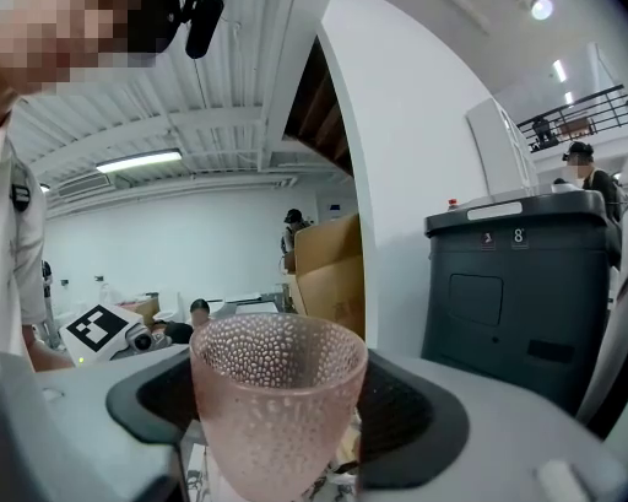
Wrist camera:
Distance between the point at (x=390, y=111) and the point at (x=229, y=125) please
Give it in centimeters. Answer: 172.0
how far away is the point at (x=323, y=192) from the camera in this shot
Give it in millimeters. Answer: 3652
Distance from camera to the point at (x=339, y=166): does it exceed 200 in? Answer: No.
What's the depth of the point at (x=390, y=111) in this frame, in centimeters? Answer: 77.1
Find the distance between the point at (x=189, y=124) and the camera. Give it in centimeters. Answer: 147.2
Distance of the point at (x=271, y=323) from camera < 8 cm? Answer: No.
